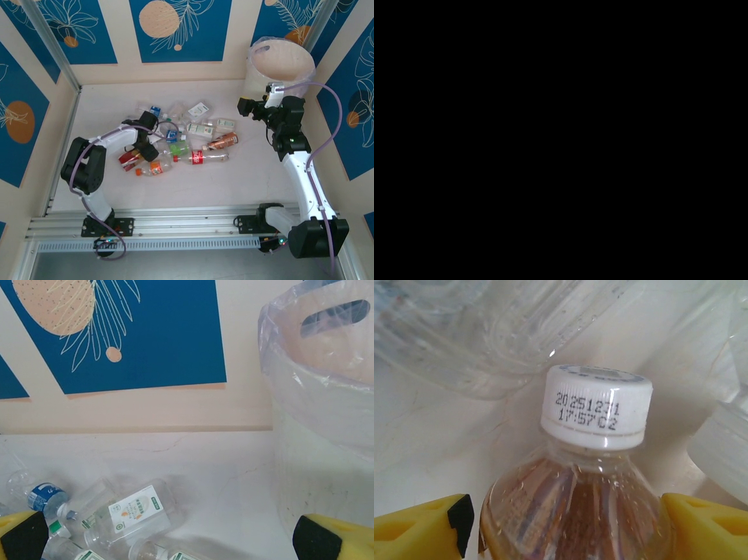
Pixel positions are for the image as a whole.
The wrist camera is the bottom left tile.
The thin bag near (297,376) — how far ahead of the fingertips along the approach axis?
10.8 cm
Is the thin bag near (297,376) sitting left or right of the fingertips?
Right
